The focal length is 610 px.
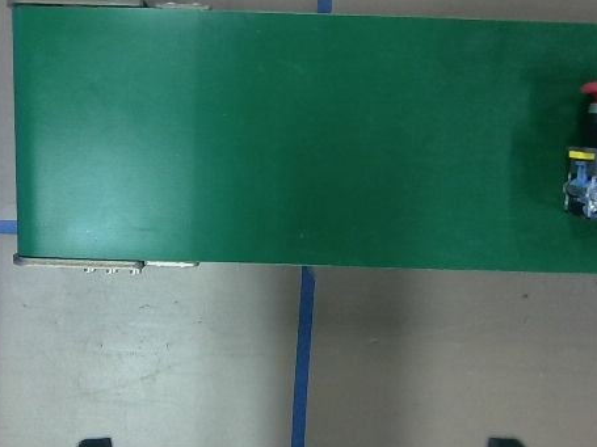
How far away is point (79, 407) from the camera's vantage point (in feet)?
1.467

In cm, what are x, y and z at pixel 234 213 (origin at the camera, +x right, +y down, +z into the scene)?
(-3.9, -0.6, 37.1)

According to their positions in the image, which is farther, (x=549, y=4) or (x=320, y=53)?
(x=549, y=4)

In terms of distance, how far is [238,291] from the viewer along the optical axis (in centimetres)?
44.6

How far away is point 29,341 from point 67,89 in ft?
0.646

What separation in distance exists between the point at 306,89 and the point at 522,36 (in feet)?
0.434

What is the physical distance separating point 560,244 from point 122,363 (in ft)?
1.025

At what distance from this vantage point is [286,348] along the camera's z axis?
1.486 feet

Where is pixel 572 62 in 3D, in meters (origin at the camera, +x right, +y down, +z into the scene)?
(0.164, -0.097, 0.378)

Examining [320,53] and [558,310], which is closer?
[320,53]

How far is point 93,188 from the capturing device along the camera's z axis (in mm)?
363

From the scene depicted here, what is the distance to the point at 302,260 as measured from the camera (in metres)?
0.376

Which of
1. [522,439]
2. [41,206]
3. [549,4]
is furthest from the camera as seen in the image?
[522,439]

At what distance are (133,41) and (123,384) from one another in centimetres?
24.9

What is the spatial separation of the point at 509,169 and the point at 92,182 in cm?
25.5

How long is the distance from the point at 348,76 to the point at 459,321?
20.6 cm

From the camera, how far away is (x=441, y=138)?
14.82 inches

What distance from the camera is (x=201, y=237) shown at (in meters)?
0.371

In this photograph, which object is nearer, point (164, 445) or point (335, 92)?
point (335, 92)

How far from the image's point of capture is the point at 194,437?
45.6cm

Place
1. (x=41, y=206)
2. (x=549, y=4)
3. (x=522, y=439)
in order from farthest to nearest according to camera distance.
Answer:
(x=522, y=439) > (x=549, y=4) > (x=41, y=206)

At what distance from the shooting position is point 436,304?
0.457 meters

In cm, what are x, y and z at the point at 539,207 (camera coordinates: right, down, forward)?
(14.8, -1.0, 38.5)
